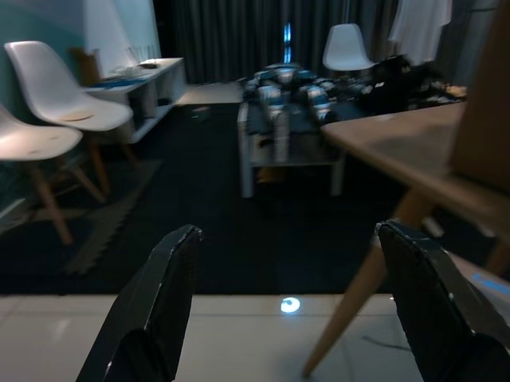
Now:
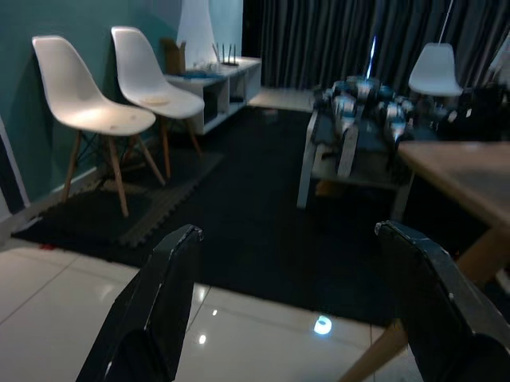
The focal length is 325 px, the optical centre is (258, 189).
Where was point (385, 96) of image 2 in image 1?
[307, 80]
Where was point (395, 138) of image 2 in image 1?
[322, 117]
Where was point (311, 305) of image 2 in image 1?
[274, 291]
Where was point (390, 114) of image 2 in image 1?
[314, 96]
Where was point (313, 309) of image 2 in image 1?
[278, 293]
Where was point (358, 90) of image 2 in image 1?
[282, 77]
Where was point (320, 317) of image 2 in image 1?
[286, 298]
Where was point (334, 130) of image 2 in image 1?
[264, 118]
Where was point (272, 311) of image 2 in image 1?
[239, 303]
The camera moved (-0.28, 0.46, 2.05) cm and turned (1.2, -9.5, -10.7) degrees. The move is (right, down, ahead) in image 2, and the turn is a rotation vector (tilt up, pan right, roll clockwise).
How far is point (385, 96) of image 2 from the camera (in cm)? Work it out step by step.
Same point in image 1: (307, 80)
Lens distortion: small
With the camera's turn undone = (307, 80) rotated by (-1.2, 9.5, 10.7) degrees = (383, 99)
Parallax in y = 99 - 96 = 3 px, too small to triangulate
Depth ~ 153.4 cm
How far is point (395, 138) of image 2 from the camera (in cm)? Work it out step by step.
Same point in image 1: (322, 117)
Lens distortion: small
With the camera's turn undone = (322, 117) rotated by (-1.2, 9.5, 10.7) degrees = (392, 139)
Parallax in x = 392 - 395 = -3 px, too small to triangulate
Depth ~ 120.7 cm
